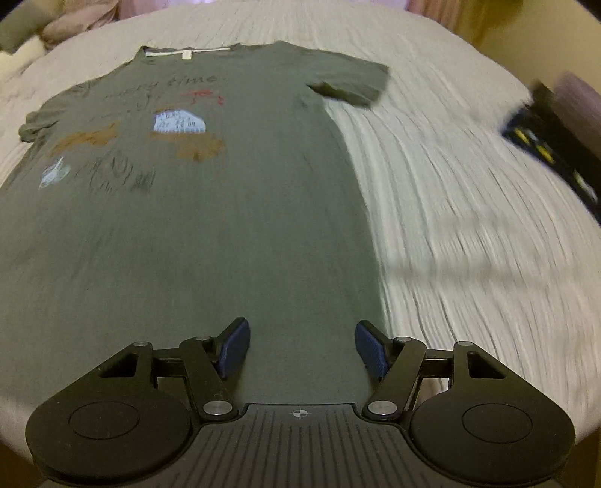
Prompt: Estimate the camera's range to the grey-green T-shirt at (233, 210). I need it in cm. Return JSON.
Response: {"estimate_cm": 17.9}

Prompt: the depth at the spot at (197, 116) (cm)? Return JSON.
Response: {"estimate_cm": 23.5}

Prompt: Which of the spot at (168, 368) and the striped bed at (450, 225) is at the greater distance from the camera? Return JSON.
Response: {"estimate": "striped bed at (450, 225)"}

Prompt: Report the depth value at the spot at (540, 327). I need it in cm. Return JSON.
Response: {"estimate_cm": 14.5}

